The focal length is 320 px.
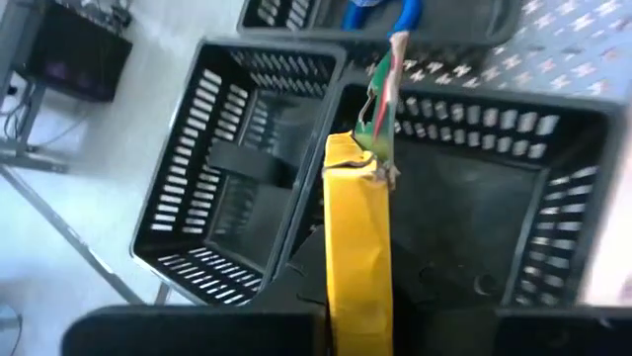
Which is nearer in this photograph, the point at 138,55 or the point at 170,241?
the point at 170,241

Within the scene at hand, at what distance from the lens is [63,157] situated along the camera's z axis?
231.2 centimetres

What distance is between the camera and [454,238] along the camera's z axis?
0.173 metres

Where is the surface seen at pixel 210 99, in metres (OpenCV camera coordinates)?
(-0.079, -0.060, 0.233)

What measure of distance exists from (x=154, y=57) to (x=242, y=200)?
2084 mm

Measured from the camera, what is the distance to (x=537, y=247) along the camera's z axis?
0.152 metres

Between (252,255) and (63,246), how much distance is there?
8.488 feet

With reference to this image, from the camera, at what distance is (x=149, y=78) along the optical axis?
193.3cm

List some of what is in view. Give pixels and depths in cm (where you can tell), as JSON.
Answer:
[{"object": "yellow-and-green flat box", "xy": [357, 248], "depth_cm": 5.6}, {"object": "black mesh tray", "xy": [474, 199]}]

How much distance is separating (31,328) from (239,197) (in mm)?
2897

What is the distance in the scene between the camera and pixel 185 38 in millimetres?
1813

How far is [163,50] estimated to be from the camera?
6.249ft

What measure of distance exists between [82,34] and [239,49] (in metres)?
2.329

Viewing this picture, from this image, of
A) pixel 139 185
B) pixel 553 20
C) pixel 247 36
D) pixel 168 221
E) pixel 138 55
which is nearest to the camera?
pixel 553 20

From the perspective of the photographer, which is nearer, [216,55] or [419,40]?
[419,40]

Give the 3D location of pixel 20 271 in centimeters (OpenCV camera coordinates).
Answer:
(-223.8, 67.5, 237.9)

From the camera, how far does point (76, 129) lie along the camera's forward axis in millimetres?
2276

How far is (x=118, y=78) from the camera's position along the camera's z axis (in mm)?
2101
